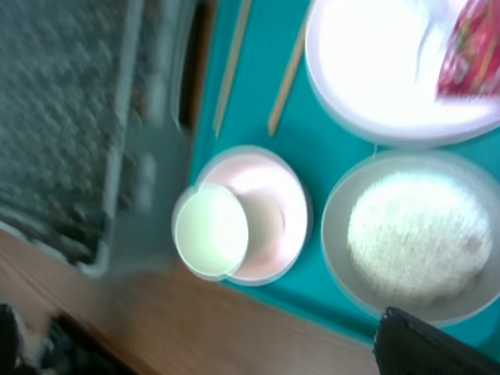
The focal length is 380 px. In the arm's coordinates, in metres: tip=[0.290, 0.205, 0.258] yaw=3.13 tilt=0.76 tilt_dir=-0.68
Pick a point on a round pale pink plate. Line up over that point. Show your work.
Round pale pink plate: pixel (246, 169)
Going straight down, the gripper lands at: (385, 236)
Offset right in the image ≈ -0.118 m
Offset up in the image ≈ 0.058 m
Image right, in the arm's axes = (cos(yaw), sin(yaw)) = (cos(3.13), sin(3.13)) = (-1.000, 0.012)
Image up, in the arm's axes = (-sin(yaw), cos(yaw)) = (-0.012, -1.000)
Move = offset right × image right + offset up × image up = -0.118 × (-1.000, 0.012) + 0.058 × (-0.012, -1.000) = (0.117, -0.059) m
Goal = tip + move = (0.290, 0.205) + (0.117, -0.059) = (0.407, 0.146) m
Distance to move = √(0.117² + (-0.059)²) = 0.131 m
Lined up already (within 0.02 m)? 0.131 ≥ 0.02, so no
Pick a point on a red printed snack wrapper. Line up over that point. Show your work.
Red printed snack wrapper: pixel (492, 55)
Going straight down, the gripper lands at: (385, 236)
Offset right in the image ≈ 0.068 m
Offset up in the image ≈ 0.132 m
Image right, in the arm's axes = (cos(yaw), sin(yaw)) = (cos(3.13), sin(3.13)) = (-1.000, 0.012)
Image up, in the arm's axes = (-sin(yaw), cos(yaw)) = (-0.012, -1.000)
Move = offset right × image right + offset up × image up = 0.068 × (-1.000, 0.012) + 0.132 × (-0.012, -1.000) = (-0.070, -0.131) m
Goal = tip + move = (0.290, 0.205) + (-0.070, -0.131) = (0.220, 0.074) m
Distance to move = √((-0.070)² + (-0.131)²) = 0.149 m
Lined up already (within 0.02 m)? 0.149 ≥ 0.02, so no
